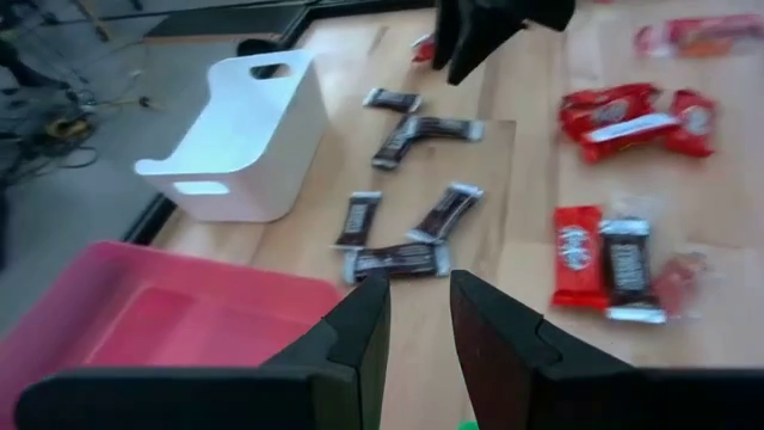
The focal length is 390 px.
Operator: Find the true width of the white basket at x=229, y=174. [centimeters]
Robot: The width of the white basket at x=229, y=174 is 20.9 cm.
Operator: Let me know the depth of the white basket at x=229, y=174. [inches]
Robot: Along the camera's viewing axis, the white basket at x=229, y=174 is 13.0 in out.
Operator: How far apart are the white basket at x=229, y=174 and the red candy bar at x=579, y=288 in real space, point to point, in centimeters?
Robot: Measured in 3D, the distance from the white basket at x=229, y=174 to the red candy bar at x=579, y=288 is 29.1 cm.
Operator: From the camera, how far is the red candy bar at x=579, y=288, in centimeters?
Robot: Seen from the camera, the red candy bar at x=579, y=288 lies at a depth of 27.3 cm.
